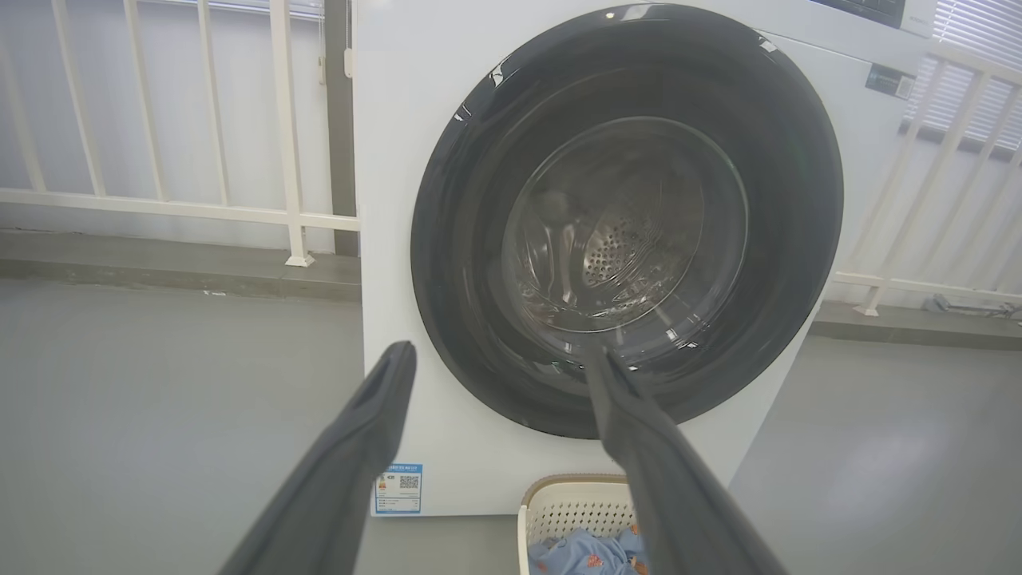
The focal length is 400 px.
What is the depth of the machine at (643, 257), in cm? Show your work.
Physical span ≈ 52.4 cm
Opposite edges: (362, 257), (841, 257)
Span in pixels = 841 - 362 = 479 px
Distance from the camera = focal length * physical span / span in pixels = 400 * 52.4 / 479 = 43.8 cm
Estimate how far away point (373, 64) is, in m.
0.332
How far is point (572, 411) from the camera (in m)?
0.499
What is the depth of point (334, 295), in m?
1.075
